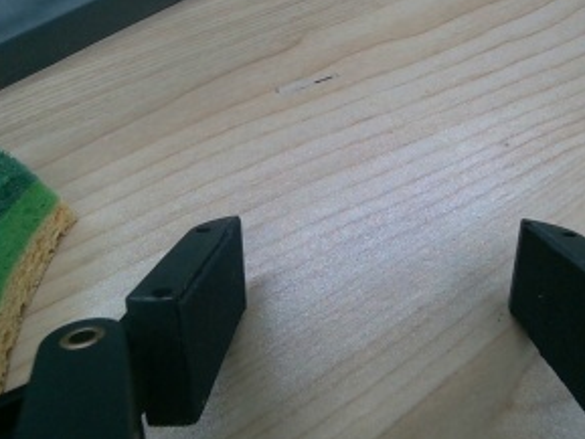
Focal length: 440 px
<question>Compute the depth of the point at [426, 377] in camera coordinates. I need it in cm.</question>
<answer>about 9.6 cm</answer>
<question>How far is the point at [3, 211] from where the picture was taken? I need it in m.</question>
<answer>about 0.102 m</answer>
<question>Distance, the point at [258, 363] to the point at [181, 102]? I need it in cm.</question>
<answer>about 8.6 cm</answer>
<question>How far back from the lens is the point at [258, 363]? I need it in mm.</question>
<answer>about 101 mm</answer>
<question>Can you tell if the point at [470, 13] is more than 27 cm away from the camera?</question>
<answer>no</answer>
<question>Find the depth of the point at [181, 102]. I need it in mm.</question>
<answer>about 144 mm</answer>
